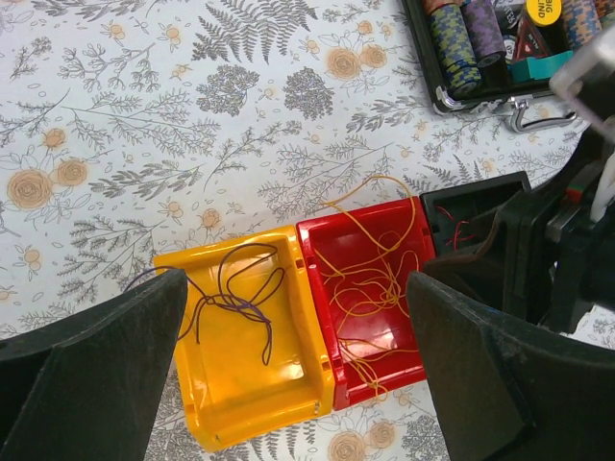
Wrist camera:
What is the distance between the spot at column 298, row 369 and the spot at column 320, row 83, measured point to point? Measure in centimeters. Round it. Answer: ~32cm
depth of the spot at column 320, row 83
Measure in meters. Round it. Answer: ~0.43m
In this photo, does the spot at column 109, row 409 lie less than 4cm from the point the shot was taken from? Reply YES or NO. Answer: NO
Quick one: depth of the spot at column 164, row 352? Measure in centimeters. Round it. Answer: ~13cm
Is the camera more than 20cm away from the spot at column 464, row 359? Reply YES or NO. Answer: NO
